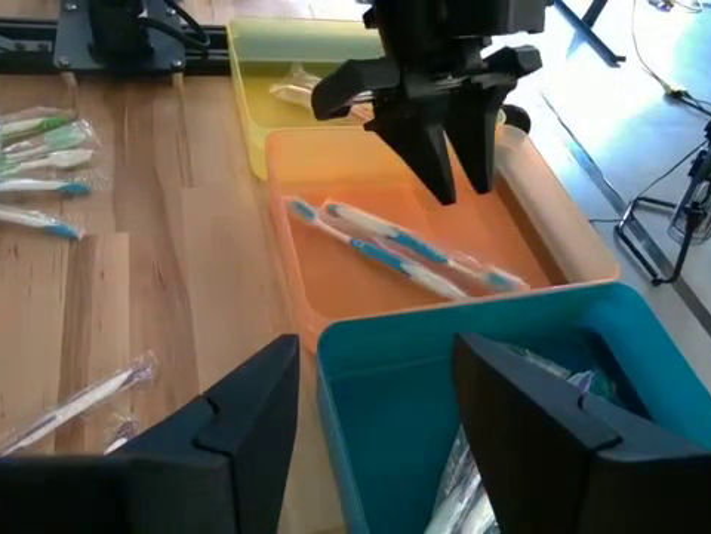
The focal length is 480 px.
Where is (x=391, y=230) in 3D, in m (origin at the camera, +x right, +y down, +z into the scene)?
(0.031, -0.032, 0.421)

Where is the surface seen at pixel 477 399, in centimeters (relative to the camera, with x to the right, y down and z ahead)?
(2.3, 2.5, 9.1)

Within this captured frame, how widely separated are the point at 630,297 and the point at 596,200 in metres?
1.72

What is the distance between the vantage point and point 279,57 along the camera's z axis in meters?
0.54

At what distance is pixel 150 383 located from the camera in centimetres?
31.3

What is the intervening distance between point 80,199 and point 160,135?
0.10m

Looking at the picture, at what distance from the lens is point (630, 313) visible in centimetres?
37.1

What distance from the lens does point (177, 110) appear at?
0.48 metres

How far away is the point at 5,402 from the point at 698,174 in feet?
6.24

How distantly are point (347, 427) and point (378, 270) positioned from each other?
0.458 ft

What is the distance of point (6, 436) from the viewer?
275mm

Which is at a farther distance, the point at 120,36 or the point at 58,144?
the point at 120,36

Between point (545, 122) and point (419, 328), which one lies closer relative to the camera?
point (419, 328)

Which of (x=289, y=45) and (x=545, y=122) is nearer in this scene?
(x=289, y=45)

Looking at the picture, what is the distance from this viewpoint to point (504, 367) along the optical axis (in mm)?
85

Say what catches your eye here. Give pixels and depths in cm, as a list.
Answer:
- orange tray [551, 245]: 44.5 cm

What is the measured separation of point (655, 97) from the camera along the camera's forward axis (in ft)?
8.28

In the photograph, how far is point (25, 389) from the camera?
0.963 ft
